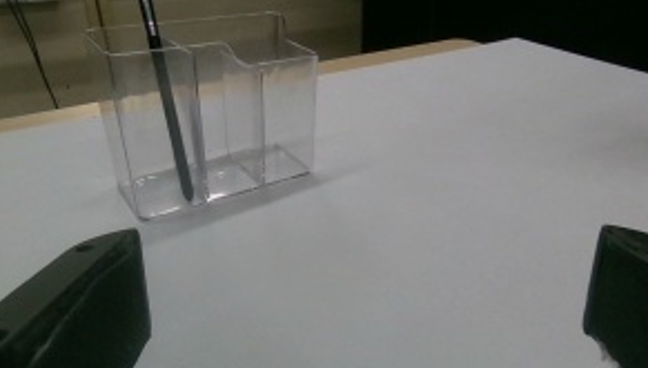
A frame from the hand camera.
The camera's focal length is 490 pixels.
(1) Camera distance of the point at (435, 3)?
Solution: approximately 1586 mm
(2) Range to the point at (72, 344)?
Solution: approximately 64 mm
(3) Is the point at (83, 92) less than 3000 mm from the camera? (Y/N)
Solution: Y
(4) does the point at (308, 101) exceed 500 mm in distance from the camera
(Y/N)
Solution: N
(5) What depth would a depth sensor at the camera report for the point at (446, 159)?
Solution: approximately 383 mm
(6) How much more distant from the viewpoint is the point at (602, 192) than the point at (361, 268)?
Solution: approximately 83 mm
